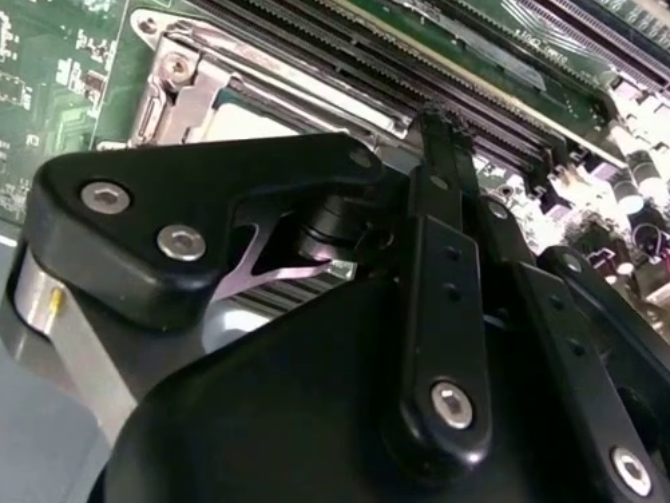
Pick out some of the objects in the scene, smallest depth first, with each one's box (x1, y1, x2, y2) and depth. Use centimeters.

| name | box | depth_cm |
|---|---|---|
| cylindrical capacitor | [610, 122, 642, 157] | 14.7 |
| cylindrical capacitor | [627, 150, 666, 197] | 17.1 |
| cylindrical capacitor | [612, 177, 645, 215] | 17.5 |
| cylindrical capacitor | [629, 206, 669, 264] | 18.0 |
| cylindrical capacitor | [611, 238, 635, 276] | 19.2 |
| cylindrical capacitor | [598, 258, 618, 284] | 19.6 |

